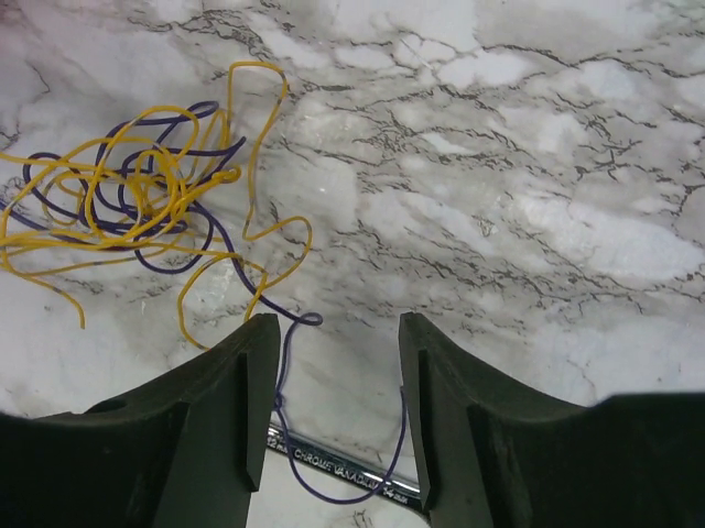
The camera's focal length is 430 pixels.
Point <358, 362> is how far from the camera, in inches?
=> It's about 7.7 inches away.
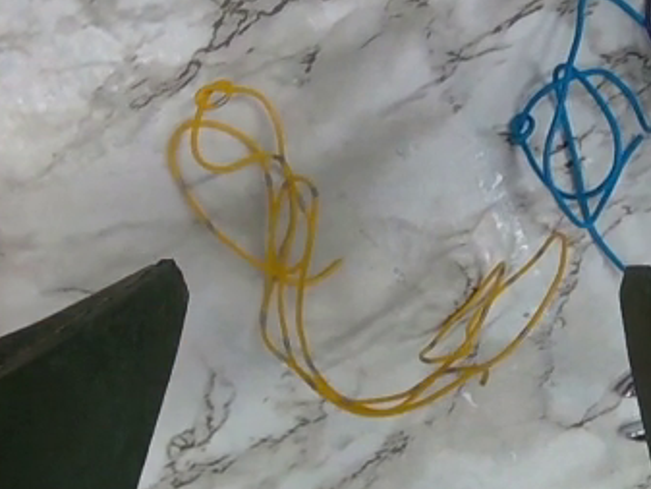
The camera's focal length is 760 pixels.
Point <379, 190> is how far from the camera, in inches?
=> It's about 8.6 inches away.
